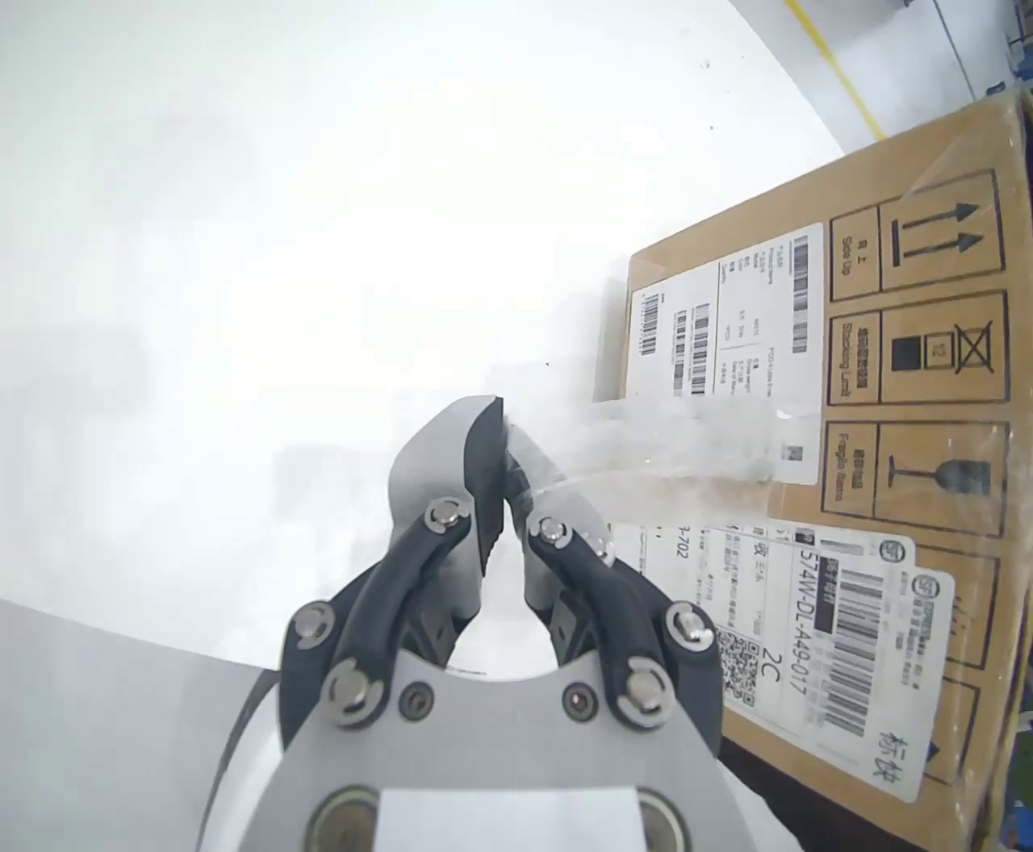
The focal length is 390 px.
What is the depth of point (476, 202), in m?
0.22
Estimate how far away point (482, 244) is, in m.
0.22
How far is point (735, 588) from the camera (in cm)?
16.1
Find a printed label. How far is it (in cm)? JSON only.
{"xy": [740, 323], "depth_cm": 17.1}
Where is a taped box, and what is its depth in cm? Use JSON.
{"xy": [866, 297], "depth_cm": 13.3}
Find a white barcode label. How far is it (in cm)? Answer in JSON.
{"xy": [650, 309], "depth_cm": 21.6}
